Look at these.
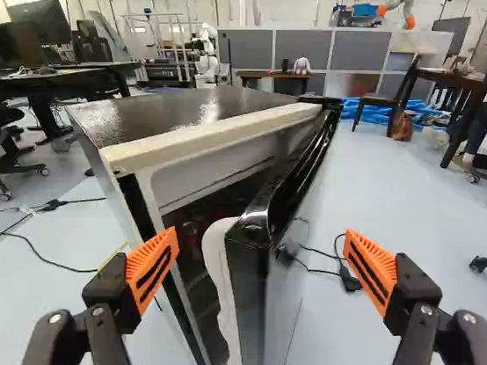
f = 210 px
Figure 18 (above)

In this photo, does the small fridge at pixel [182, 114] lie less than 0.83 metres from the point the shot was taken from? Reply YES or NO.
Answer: YES.
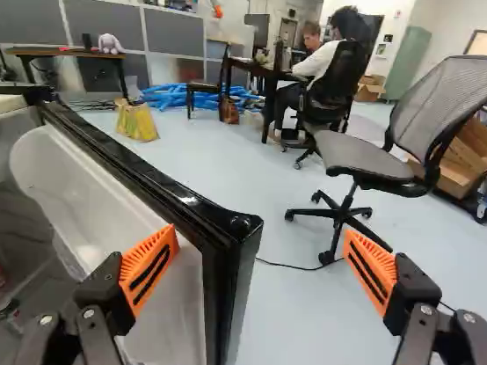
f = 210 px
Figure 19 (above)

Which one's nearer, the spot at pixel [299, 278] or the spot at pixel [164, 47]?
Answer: spot at pixel [299, 278]
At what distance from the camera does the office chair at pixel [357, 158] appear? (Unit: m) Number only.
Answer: 0.95
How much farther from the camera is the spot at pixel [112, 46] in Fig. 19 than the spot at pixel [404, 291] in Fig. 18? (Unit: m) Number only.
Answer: 2.43
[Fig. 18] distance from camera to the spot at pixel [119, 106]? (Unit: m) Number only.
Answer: 0.48
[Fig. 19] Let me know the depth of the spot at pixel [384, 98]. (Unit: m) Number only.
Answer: 5.82
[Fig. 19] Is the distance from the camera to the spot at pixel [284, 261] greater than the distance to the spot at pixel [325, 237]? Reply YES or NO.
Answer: NO.
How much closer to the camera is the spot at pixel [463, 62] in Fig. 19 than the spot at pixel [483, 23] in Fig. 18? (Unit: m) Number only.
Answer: 4.07
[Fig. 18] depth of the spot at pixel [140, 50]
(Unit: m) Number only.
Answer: 5.74
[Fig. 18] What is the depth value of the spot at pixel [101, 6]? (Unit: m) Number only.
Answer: 5.42
